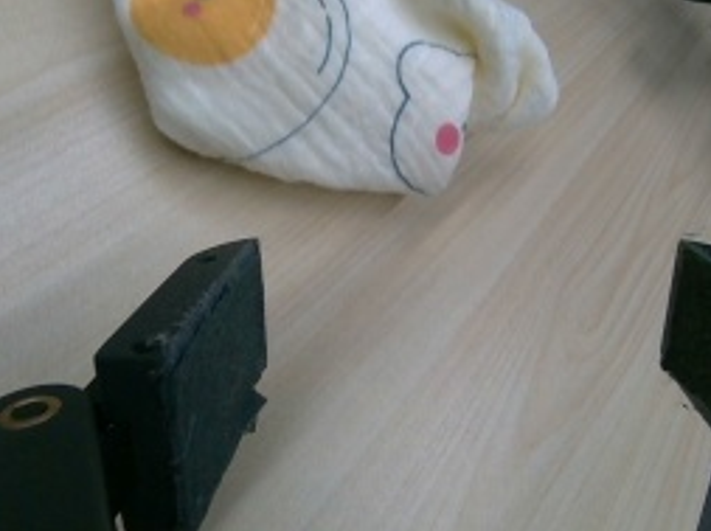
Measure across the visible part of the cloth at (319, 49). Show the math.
Physical size ≈ 11.2 cm
Edge pixels: (130, 49), (543, 49)
Size in the image = 543 − 130 = 413 px
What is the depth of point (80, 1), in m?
0.163
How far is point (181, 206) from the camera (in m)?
0.154
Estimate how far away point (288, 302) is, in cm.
15.9
